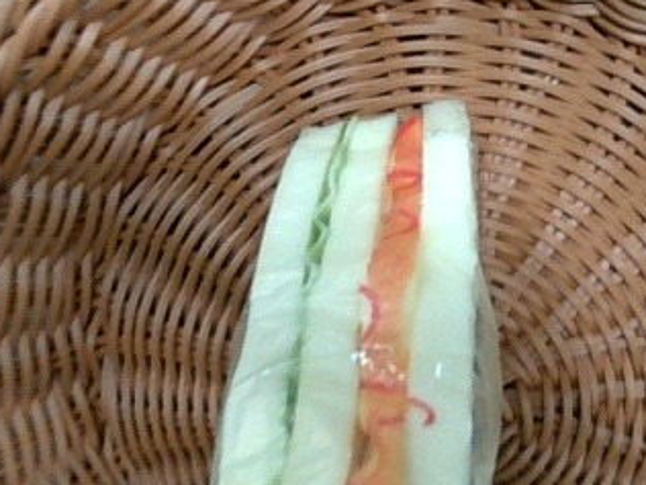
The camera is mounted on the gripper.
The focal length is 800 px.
Prompt: Need the closer of the spot at pixel <305, 60> and the sandwich seen at <356, 469> to the camera.
Response: the sandwich seen at <356, 469>

Prompt: What is the distance between the spot at pixel <299, 316> and the sandwich seen at <356, 469>, measured point to point (millimeters)?
Response: 39 millimeters

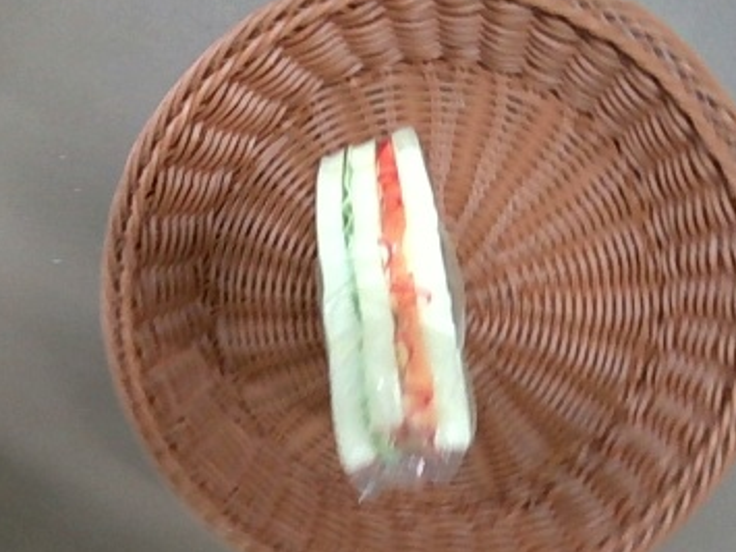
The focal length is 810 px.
Prompt: Need the closer of the reddish-brown wicker basket seen at <635, 250> and the sandwich seen at <390, 310> to the camera.
Response: the sandwich

Prompt: What is the distance between the reddish-brown wicker basket seen at <635, 250> and the sandwich seen at <390, 310>, measured point to point (millimeters)?
Response: 139 millimeters

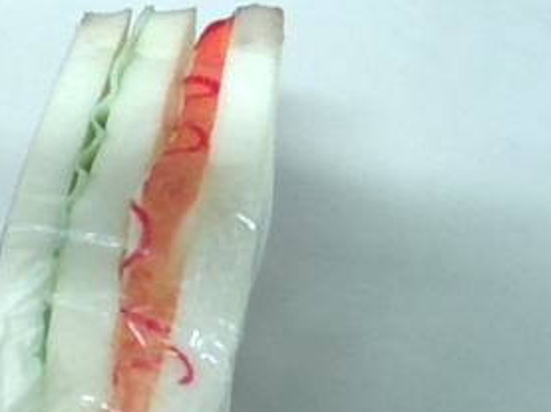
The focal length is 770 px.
Prompt: Need the closer of the sandwich seen at <136, 279> and the tray seen at <512, 257> to the camera.
Response: the sandwich

Prompt: What is the distance between the tray seen at <512, 257> and the spot at pixel <283, 245>, measured point to point (millimeters)?
Response: 91 millimeters

